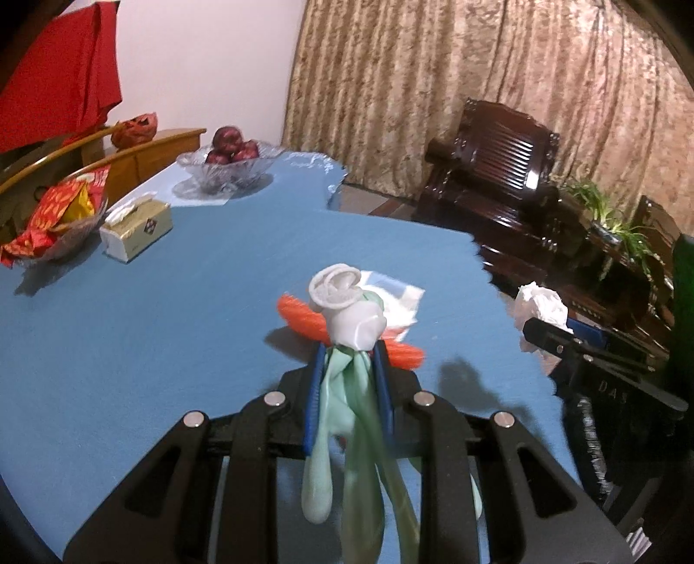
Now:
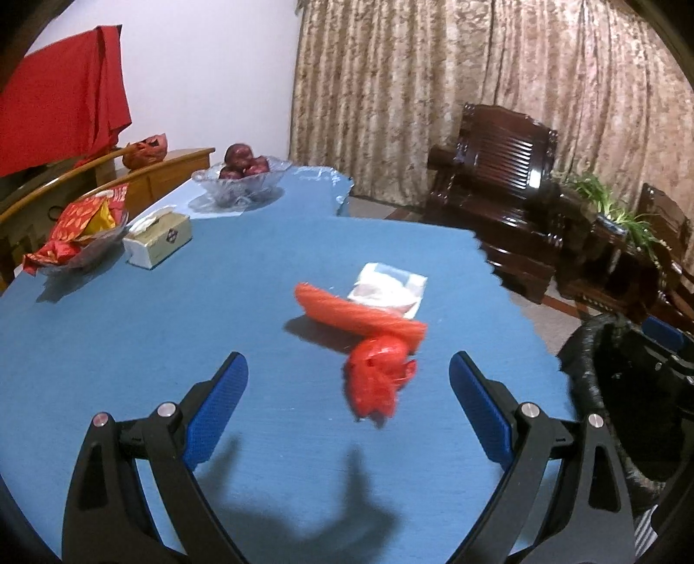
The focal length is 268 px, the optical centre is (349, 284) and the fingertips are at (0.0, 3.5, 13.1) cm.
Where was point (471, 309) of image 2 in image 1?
[468, 326]
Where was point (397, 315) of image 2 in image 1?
[391, 337]
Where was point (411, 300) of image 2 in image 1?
[407, 320]
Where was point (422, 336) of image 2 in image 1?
[418, 365]
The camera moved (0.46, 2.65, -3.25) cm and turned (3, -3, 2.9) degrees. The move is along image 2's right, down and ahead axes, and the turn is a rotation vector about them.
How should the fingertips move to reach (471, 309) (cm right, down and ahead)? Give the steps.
In image 1: (468, 326)
Lens distortion: small
Corrected for the turn = (468, 326) rotated by (-3, 3, -2.9) degrees = (489, 335)
Shift in y = 335 - 309 = 26 px
Pixels from centre = 335 - 284 = 51 px
Depth = (focal length * move down - pixels from centre * move ahead) / shift = (268 * 2.65 - 51 * (-3.25)) / 26 = (710.2 - (-165.75)) / 26 = 875.95 / 26 = 33.7 cm
Right of the camera ~ 16.7 cm
Down from the camera ~ 3.4 cm
Offset = (right, down, depth) - fingertips = (16.7, 3.4, 33.7) - (0.0, 3.5, 13.1) = (16.7, -0.1, 20.6) cm
Is that point where the fingertips would close? no
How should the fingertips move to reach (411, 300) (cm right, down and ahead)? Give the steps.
In image 1: (407, 320)
Lens distortion: small
Corrected for the turn = (407, 320) rotated by (-3, 3, -2.9) degrees = (425, 332)
Shift in y = 332 - 300 = 32 px
Pixels from centre = 332 - 284 = 48 px
Depth = (focal length * move down - pixels from centre * move ahead) / shift = (268 * 2.65 - 48 * (-3.25)) / 32 = (710.2 - (-156)) / 32 = 866.2 / 32 = 27.1 cm
Right of the camera = (x - centre x) * depth / focal length = (411 - 349) * 27.1 / 268 = 6.3 cm
Down from the camera = (y - centre y) * depth / focal length = (300 - 284) * 27.1 / 268 = 1.6 cm
Offset = (right, down, depth) - fingertips = (6.3, 1.6, 27.1) - (0.0, 3.5, 13.1) = (6.3, -1.9, 14.0) cm
Is that point where the fingertips would close? no
